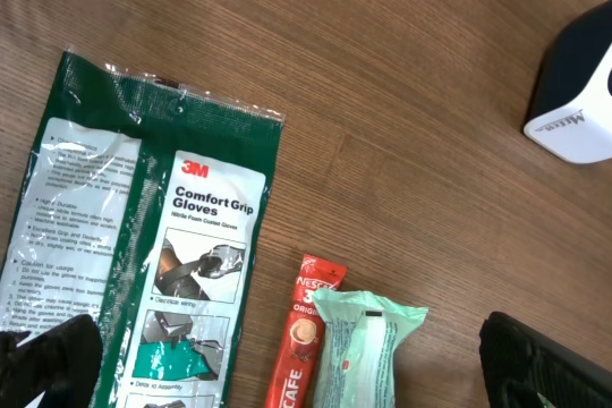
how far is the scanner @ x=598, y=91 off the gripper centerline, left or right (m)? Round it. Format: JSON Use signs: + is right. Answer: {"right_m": 0.24}
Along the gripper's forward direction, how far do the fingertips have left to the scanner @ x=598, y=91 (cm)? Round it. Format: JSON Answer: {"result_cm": 22}
